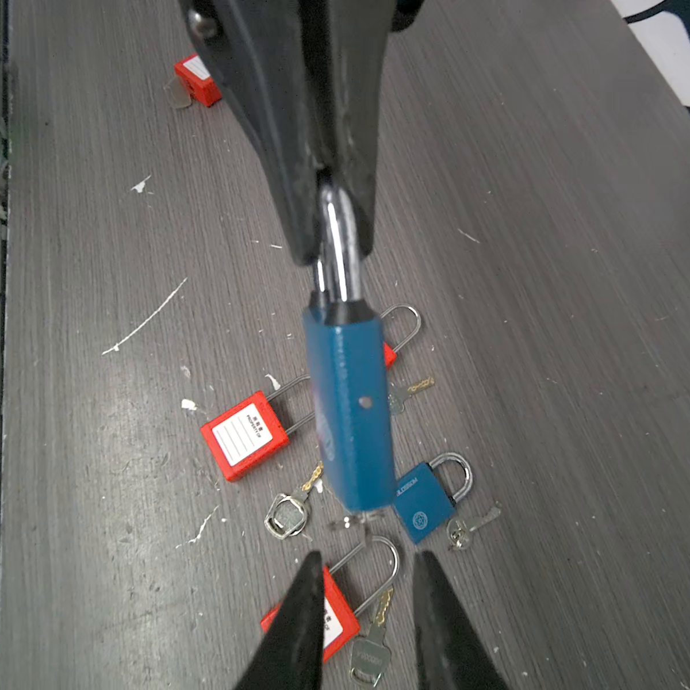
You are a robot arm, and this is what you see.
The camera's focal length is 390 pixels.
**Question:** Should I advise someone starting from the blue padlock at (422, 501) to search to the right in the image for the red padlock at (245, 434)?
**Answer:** No

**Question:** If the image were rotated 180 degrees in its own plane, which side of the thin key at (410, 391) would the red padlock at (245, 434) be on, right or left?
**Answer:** Right

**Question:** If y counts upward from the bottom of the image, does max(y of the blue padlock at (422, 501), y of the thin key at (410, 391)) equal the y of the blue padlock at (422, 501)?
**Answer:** No

